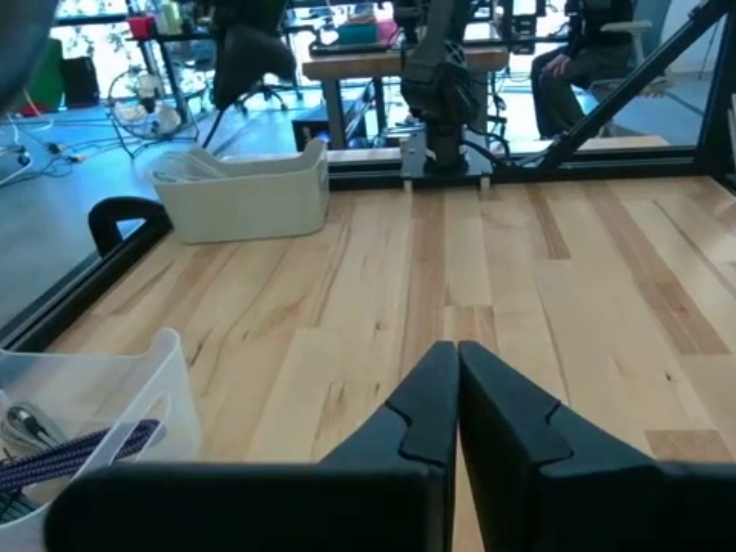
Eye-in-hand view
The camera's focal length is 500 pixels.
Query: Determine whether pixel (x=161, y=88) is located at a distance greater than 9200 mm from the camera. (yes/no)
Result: no
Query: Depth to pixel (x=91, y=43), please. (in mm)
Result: 3937 mm
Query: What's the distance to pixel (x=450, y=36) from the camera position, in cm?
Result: 61.3 cm
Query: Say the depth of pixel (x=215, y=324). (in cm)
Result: 48.0 cm
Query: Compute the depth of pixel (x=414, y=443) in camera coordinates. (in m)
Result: 0.062 m
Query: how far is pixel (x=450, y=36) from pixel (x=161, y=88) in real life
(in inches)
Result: 148.1 in
